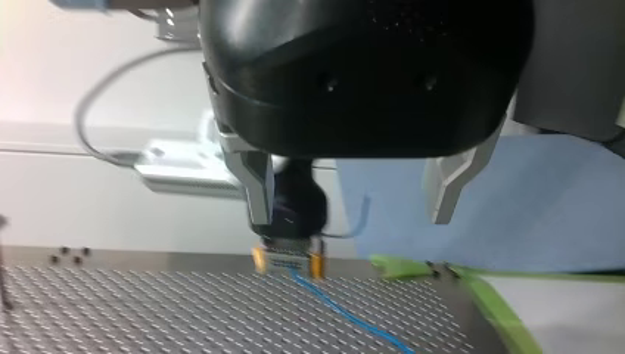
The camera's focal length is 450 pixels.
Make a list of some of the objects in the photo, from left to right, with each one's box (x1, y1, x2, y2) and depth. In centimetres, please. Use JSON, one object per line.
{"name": "yellow connector", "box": [252, 246, 267, 274], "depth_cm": 41.8}
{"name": "blue cable", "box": [290, 270, 416, 354], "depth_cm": 59.3}
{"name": "yellow connector", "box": [310, 254, 324, 279], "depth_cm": 41.2}
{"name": "gray cable", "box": [320, 195, 371, 239], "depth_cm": 85.5}
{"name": "blue cloth", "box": [338, 136, 625, 271], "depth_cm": 87.6}
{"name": "green tape", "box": [370, 255, 433, 279], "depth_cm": 65.0}
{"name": "green tape", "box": [460, 270, 542, 354], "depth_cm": 52.7}

